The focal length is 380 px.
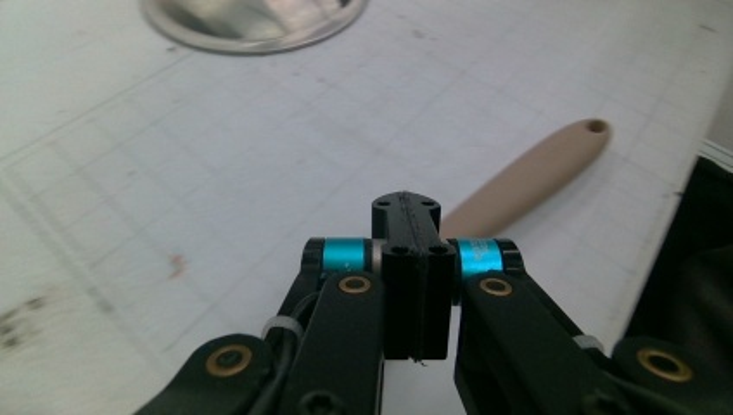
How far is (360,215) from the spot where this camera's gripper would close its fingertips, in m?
0.050

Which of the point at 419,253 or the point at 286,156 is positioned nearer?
the point at 419,253

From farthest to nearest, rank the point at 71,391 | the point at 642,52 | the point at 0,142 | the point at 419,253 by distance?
the point at 642,52
the point at 0,142
the point at 71,391
the point at 419,253

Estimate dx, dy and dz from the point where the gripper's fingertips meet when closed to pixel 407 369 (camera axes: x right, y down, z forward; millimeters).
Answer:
(4, 49, 16)

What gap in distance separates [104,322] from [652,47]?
0.330 m

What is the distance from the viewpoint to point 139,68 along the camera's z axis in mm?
205

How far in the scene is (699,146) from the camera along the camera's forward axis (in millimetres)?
195

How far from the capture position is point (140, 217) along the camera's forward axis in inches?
6.14

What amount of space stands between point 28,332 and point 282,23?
0.640ft

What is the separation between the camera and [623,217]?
0.168 metres

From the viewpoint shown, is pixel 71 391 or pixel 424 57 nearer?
pixel 71 391

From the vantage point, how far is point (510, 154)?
0.185m

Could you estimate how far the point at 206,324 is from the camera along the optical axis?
134 mm

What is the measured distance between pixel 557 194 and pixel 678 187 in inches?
2.46

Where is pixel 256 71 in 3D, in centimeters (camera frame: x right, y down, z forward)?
(-6.1, -7.5, 20.8)

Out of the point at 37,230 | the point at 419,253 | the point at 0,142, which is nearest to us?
the point at 419,253

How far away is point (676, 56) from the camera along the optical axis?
0.774 ft

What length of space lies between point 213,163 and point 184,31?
0.101 meters

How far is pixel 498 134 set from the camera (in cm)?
19.2

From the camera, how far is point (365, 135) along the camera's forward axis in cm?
18.6

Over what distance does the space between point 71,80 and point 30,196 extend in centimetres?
7.5

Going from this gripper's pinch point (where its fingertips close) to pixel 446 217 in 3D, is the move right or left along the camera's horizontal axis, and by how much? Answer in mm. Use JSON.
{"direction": "right", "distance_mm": 24}

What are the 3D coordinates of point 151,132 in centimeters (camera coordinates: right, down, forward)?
(-10.5, -3.7, 18.1)

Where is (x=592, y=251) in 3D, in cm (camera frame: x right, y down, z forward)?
(9.6, 1.9, 15.8)

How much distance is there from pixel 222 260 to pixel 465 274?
0.350ft

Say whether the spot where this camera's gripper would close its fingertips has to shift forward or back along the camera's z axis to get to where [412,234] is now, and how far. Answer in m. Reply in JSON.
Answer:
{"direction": "back", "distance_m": 0.035}

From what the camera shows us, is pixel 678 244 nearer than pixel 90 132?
No
